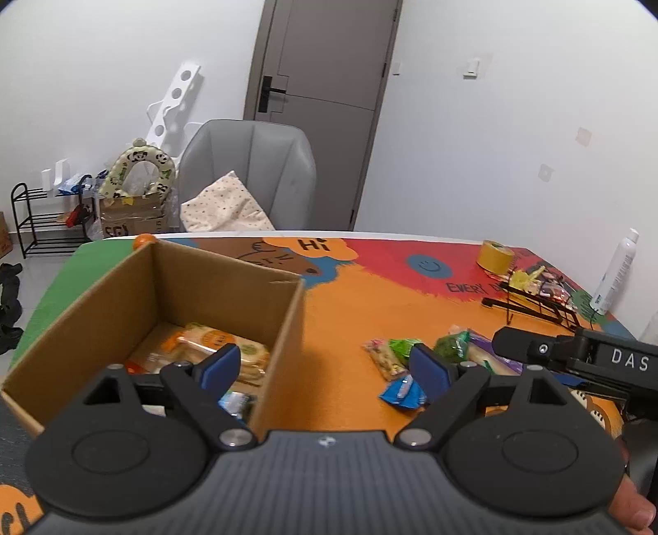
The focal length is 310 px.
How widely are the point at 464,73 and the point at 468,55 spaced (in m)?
0.103

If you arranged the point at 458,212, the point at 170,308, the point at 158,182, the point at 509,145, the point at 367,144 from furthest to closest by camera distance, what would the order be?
1. the point at 367,144
2. the point at 158,182
3. the point at 458,212
4. the point at 509,145
5. the point at 170,308

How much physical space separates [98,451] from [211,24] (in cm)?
200.9

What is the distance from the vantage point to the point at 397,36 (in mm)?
1538

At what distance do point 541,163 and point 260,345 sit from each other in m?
1.056

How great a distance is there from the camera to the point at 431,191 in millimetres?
1414

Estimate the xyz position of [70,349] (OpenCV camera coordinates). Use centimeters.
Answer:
(-18.6, 5.4, 16.0)

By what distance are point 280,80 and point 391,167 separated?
0.873 m

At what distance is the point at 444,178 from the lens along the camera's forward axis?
1314mm

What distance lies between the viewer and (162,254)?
0.263 metres

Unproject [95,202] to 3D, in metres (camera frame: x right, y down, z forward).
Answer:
(-1.507, -0.476, 1.544)

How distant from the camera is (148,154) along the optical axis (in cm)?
125.2

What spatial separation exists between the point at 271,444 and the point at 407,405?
23.3 centimetres

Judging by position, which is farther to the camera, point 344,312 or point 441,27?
point 441,27

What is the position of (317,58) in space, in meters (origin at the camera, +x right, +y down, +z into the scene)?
(-0.052, -1.338, 1.551)

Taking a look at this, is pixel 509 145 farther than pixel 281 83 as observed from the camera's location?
No

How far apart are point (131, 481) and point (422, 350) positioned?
118 mm

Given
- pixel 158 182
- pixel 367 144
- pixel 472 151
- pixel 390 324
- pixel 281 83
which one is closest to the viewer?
pixel 390 324

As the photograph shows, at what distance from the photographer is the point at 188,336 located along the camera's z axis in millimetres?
258

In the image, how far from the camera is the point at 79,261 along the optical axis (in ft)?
1.211

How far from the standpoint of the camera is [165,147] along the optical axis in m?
1.490

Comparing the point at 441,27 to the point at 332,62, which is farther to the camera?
the point at 332,62

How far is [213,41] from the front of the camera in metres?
1.309
